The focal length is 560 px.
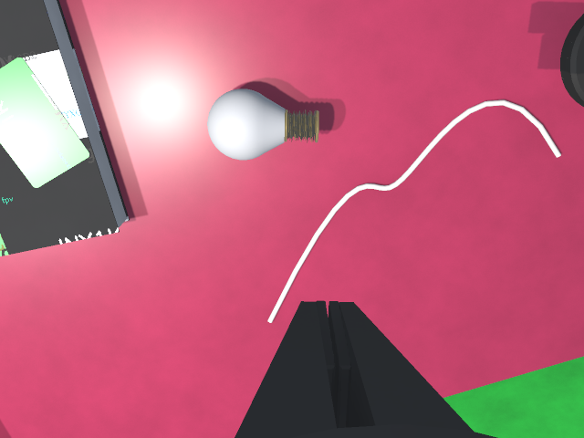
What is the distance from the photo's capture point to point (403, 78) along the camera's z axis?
0.448 m

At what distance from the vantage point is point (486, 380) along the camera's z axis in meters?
0.538

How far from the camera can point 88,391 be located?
0.537 metres

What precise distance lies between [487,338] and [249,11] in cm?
36.3

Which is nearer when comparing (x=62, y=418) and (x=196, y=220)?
(x=196, y=220)

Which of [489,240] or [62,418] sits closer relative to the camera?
[489,240]

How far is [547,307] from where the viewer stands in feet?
1.685

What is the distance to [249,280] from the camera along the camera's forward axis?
503mm

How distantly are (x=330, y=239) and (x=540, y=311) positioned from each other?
0.691 ft

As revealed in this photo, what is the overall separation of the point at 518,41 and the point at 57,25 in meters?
0.357

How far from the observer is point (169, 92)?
45.0 cm

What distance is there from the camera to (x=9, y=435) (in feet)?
1.813

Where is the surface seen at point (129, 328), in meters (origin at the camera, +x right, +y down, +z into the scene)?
(-0.151, 0.102, 0.517)

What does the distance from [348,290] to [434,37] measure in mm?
228

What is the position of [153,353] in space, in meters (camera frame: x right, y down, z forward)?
(-0.130, 0.127, 0.525)

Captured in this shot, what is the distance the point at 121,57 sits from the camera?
0.442 meters

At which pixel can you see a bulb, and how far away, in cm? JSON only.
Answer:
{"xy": [255, 124], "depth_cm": 40.7}

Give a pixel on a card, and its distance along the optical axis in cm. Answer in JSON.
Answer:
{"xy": [26, 122], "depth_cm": 42.5}
